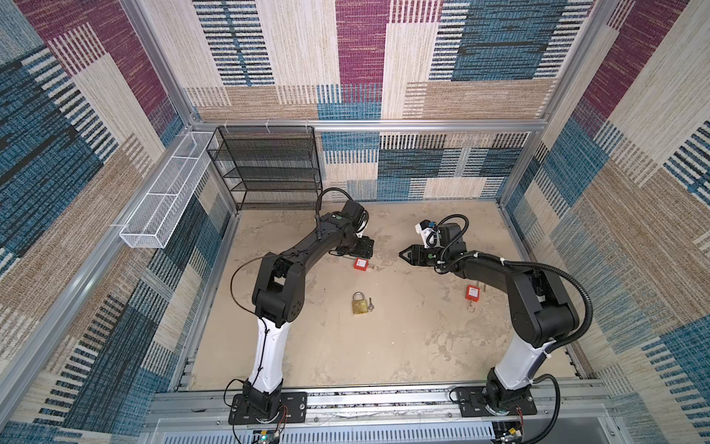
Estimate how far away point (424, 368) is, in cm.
80.9
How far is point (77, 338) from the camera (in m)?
0.56
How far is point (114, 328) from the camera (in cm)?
65.0
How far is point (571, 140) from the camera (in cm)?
88.1
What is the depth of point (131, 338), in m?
0.69
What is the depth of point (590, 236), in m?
0.81
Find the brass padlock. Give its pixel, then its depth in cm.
(359, 306), 91.4 cm
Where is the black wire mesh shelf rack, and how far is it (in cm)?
(263, 167), 112.7 cm
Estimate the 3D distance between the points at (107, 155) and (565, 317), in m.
1.01
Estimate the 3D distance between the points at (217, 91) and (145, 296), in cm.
64.3
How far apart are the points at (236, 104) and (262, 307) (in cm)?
70.2
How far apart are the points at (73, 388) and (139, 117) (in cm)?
63.6
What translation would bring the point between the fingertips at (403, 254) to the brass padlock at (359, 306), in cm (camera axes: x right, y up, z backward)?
-15.1, -16.7, 4.9
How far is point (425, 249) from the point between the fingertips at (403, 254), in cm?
10.7
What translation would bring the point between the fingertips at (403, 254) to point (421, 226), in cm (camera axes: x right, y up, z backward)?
4.8, 9.6, 5.3
